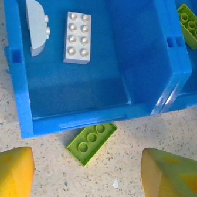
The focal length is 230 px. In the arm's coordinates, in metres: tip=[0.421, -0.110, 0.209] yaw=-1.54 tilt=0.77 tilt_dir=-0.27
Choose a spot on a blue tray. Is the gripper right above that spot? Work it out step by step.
Blue tray: pixel (78, 115)
Where the gripper would land: (43, 143)
Offset right in the picture: about 0.030 m
Offset up in the picture: about 0.031 m
Picture right, in the arm's axes = (cos(yaw), sin(yaw)) = (cos(-1.54), sin(-1.54)) = (0.031, -1.000)
Picture up, in the arm's axes = (-sin(yaw), cos(yaw)) = (1.000, 0.031)
Move = offset right * picture right + offset up * picture up = 0.030 * (0.031, -1.000) + 0.031 * (1.000, 0.031) = (0.032, -0.029) m
Goal = tip + move = (0.421, -0.110) + (0.032, -0.029) = (0.453, -0.139) m
Distance to move = sqrt(0.032^2 + (-0.029)^2) = 0.043 m
Lined up (within 0.02 m)? 0.043 >= 0.02, so no
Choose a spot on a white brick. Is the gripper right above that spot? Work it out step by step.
White brick: pixel (76, 37)
Where the gripper would land: (43, 143)
Offset right in the picture: about 0.034 m
Offset up in the picture: about 0.131 m
Picture right, in the arm's axes = (cos(yaw), sin(yaw)) = (cos(-1.54), sin(-1.54)) = (0.031, -1.000)
Picture up, in the arm's axes = (-sin(yaw), cos(yaw)) = (1.000, 0.031)
Move = offset right * picture right + offset up * picture up = 0.034 * (0.031, -1.000) + 0.131 * (1.000, 0.031) = (0.132, -0.030) m
Goal = tip + move = (0.421, -0.110) + (0.132, -0.030) = (0.553, -0.140) m
Distance to move = sqrt(0.132^2 + (-0.030)^2) = 0.135 m
Lined up (within 0.02 m)? 0.135 >= 0.02, so no
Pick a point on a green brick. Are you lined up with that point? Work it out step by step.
Green brick: pixel (193, 25)
Where the gripper would land: (43, 143)
Offset right in the picture: about 0.213 m
Offset up in the picture: about 0.171 m
Picture right, in the arm's axes = (cos(yaw), sin(yaw)) = (cos(-1.54), sin(-1.54)) = (0.031, -1.000)
Picture up, in the arm's axes = (-sin(yaw), cos(yaw)) = (1.000, 0.031)
Move = offset right * picture right + offset up * picture up = 0.213 * (0.031, -1.000) + 0.171 * (1.000, 0.031) = (0.178, -0.208) m
Goal = tip + move = (0.421, -0.110) + (0.178, -0.208) = (0.599, -0.318) m
Distance to move = sqrt(0.178^2 + (-0.208)^2) = 0.274 m
Lined up (within 0.02 m)? 0.274 >= 0.02, so no
